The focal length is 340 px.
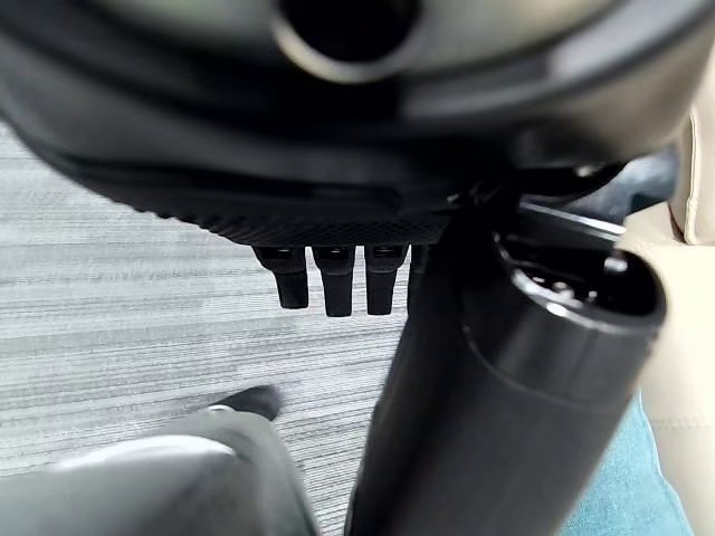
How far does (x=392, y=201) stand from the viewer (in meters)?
0.07

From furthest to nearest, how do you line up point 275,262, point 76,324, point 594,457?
1. point 76,324
2. point 275,262
3. point 594,457

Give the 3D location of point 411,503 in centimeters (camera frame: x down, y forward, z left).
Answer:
(4.7, 7.2, -0.8)

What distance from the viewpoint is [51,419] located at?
50.3 centimetres

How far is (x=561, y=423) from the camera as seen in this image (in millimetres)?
59

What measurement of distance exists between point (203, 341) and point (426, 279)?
57.8cm

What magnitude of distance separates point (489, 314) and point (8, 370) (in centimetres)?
73.6

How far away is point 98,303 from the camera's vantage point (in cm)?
54.3

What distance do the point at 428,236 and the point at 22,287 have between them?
2.351 ft

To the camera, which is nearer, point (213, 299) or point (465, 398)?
point (465, 398)

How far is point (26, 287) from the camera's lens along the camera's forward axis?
1.733 ft

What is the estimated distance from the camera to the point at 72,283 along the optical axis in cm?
54.0

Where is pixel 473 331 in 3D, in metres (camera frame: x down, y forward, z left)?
(0.009, 0.062, -0.018)

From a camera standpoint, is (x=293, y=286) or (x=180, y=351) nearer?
(x=293, y=286)

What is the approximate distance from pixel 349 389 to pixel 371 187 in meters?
0.58

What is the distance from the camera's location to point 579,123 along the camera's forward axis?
0.05m

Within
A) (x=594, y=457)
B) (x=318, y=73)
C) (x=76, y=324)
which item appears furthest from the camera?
(x=76, y=324)

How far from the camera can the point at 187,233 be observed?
589 millimetres

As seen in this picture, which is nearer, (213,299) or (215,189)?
(215,189)

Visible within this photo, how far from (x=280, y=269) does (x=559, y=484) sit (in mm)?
111

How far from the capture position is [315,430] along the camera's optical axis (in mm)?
577

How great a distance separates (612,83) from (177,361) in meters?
0.64

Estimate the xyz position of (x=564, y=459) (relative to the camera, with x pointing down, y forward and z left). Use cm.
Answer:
(3.2, 6.1, -3.4)
